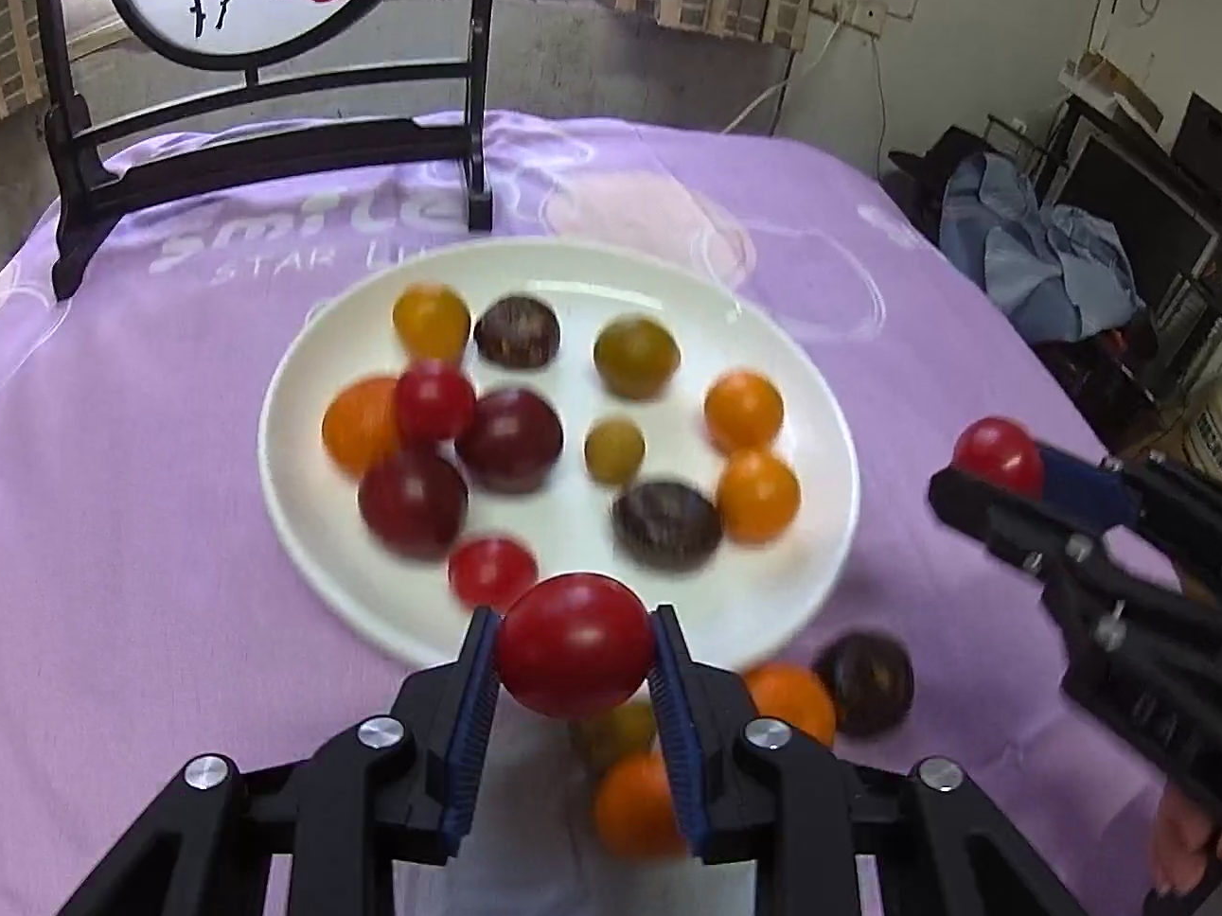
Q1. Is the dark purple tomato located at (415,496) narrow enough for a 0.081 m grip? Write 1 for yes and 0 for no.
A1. 1

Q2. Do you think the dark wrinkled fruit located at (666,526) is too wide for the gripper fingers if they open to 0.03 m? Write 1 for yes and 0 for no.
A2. 1

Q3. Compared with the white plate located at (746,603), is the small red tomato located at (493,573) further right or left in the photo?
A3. left

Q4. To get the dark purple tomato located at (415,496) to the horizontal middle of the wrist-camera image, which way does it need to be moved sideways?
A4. right

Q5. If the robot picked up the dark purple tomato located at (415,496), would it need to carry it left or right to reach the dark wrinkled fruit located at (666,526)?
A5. right

